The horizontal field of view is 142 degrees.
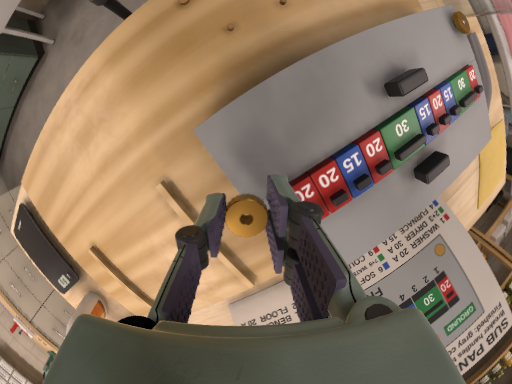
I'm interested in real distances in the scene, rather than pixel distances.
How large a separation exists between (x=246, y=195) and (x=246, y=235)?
2.9 centimetres

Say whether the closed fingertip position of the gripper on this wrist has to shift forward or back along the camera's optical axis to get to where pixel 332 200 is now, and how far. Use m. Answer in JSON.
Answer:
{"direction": "forward", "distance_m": 0.034}

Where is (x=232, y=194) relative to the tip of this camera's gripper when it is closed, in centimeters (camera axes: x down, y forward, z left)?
(-1.3, 11.7, 2.2)

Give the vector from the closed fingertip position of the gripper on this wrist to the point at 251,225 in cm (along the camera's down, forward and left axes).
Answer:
(0.7, 1.2, -0.3)

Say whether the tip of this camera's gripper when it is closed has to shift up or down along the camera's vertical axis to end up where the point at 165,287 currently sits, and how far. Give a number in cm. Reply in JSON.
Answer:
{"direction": "down", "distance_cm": 1.7}

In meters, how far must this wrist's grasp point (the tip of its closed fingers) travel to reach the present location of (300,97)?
0.101

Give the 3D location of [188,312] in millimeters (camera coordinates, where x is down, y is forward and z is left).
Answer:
(46, 67, 26)

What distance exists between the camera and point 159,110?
205mm

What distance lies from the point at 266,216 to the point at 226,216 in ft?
0.089

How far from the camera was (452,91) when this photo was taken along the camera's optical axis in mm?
134

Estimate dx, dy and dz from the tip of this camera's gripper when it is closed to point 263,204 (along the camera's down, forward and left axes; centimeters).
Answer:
(-0.7, 0.8, -1.1)

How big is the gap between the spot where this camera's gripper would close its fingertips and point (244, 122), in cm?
7.4

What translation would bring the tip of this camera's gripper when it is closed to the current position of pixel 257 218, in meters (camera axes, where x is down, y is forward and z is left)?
(0.002, 0.010, -0.007)

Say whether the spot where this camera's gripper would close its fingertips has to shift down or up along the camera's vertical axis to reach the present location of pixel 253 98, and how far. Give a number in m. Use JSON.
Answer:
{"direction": "up", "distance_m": 0.088}

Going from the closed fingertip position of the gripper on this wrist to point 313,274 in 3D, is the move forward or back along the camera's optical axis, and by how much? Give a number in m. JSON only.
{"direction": "back", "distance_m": 0.062}

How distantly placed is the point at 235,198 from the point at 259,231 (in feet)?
0.094

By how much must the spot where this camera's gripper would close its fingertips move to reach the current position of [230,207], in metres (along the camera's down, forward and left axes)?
(-0.005, 0.006, 0.011)

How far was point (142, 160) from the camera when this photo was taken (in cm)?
22.5

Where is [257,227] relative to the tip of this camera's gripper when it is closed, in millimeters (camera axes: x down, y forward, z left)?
(9, 13, -7)

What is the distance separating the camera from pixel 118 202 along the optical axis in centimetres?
24.3
